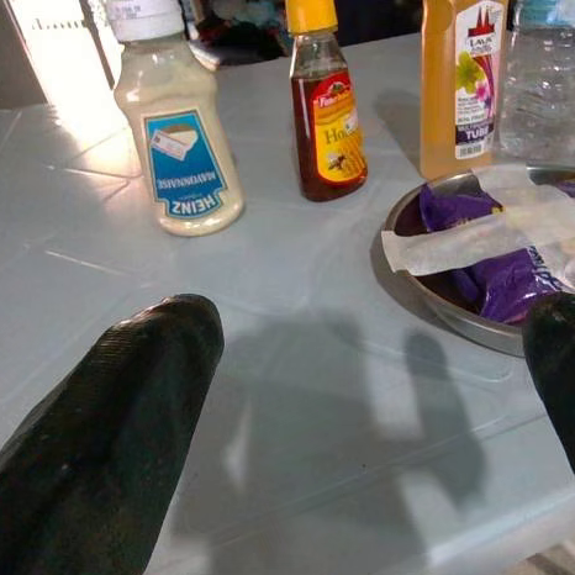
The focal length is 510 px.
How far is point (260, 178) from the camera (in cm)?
41.3
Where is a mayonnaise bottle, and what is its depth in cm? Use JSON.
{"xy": [167, 93], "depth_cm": 28.9}
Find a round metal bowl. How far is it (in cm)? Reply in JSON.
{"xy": [434, 289], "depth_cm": 24.6}
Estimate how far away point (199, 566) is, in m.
0.166
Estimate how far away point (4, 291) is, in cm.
31.8
